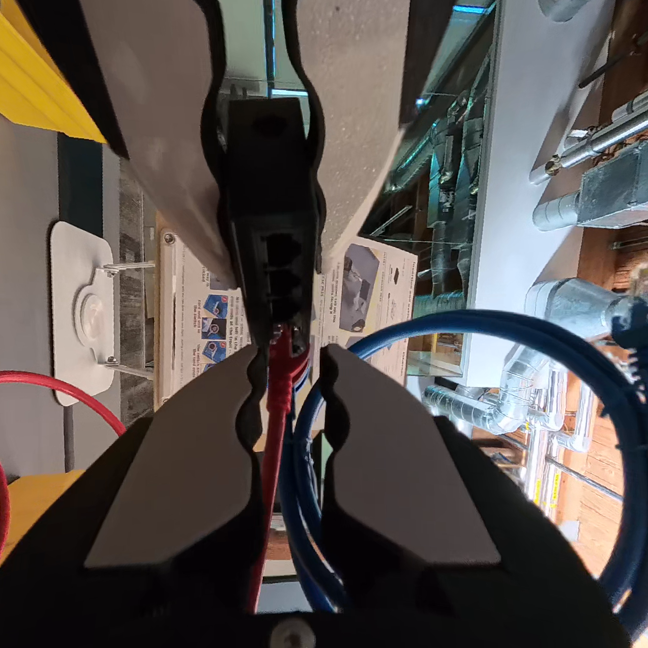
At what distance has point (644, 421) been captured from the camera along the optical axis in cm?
10.1

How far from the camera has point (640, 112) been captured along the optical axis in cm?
218.0

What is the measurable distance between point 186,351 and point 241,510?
16.79 inches

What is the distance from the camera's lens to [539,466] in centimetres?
281.1

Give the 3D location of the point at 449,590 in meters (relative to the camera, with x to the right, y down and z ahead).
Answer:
(0.019, 0.041, 0.057)

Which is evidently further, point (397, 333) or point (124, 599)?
point (397, 333)

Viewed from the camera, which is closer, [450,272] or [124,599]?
[124,599]

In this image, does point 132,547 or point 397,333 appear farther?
point 397,333

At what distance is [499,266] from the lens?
3002 millimetres

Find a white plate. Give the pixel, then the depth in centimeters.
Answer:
(74,309), 48.7 centimeters

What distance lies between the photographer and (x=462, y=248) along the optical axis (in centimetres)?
385.0

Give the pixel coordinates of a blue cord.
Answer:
[488,322]

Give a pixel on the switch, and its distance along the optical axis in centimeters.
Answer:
(268, 168), 11.5 centimeters

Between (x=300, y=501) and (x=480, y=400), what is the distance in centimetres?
333.7

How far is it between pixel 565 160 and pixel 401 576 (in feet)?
10.398

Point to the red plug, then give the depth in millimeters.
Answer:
(281, 360), 136 millimeters

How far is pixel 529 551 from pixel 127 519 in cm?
7.0

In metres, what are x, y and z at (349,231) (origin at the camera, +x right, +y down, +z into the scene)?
(0.008, -0.030, 0.138)

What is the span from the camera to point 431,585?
0.059 m

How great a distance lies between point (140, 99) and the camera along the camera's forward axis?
99 millimetres

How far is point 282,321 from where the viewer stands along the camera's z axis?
0.142 m
